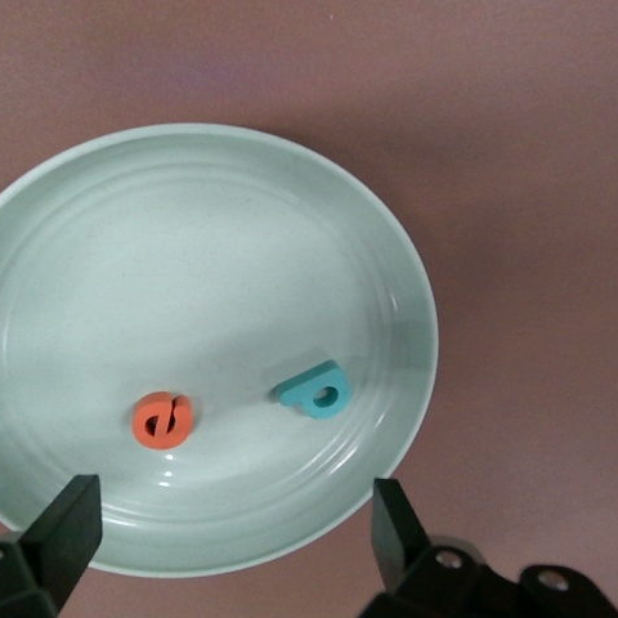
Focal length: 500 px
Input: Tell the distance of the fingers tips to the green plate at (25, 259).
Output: roughly 11.5 centimeters
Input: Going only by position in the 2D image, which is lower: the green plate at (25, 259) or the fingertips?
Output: the fingertips
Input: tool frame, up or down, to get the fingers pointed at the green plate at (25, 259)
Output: up
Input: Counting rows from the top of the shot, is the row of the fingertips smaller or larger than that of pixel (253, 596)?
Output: smaller
